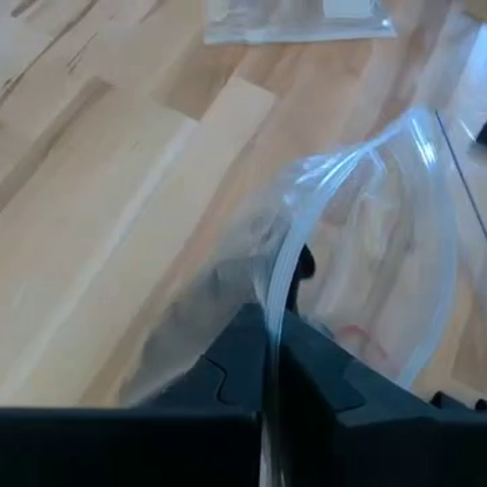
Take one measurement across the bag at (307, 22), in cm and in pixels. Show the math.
Actual span ≈ 16.1 cm
Edge pixels: (207, 22), (391, 22)
Span in the image = 391 − 207 = 184 px
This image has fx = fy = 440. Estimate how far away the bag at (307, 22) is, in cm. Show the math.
Depth = focal length × actual span / span in the image = 440 × 16.1 / 184 = 38.5 cm
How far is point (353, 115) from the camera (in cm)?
33.4
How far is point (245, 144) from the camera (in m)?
0.314
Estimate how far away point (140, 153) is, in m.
0.302
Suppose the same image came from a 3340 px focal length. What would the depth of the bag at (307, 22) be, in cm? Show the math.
Depth = focal length × actual span / span in the image = 3340 × 16.1 / 184 = 292.3 cm
